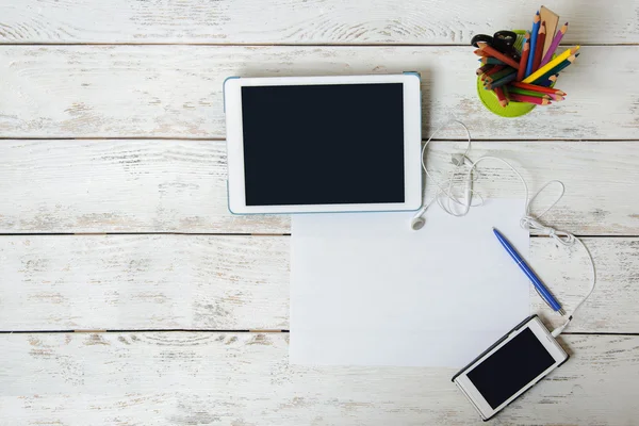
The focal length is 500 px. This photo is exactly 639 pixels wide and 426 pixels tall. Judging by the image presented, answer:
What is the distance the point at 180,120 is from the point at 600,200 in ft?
2.09

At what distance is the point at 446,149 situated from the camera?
745mm

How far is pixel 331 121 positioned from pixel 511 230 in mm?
312

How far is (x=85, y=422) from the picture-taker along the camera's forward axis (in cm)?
77

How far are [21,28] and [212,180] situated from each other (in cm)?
37

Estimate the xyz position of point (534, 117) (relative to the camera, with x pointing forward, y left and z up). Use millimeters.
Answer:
(738, -317, 141)

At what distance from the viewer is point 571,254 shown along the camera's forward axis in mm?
745

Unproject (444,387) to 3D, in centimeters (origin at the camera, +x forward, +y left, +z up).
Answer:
(75, -19, -26)

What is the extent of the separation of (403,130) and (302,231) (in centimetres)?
21

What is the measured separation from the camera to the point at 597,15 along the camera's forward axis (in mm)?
734

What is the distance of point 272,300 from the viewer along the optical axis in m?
0.75

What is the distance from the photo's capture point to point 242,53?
0.75 metres

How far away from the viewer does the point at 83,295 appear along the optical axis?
761 millimetres

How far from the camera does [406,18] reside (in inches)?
29.3

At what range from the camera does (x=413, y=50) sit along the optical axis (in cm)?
74

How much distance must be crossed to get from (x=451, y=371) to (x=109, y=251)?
546 mm

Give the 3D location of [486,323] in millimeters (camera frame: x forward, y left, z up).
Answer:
(745, -248, -164)

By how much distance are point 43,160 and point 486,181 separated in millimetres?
669
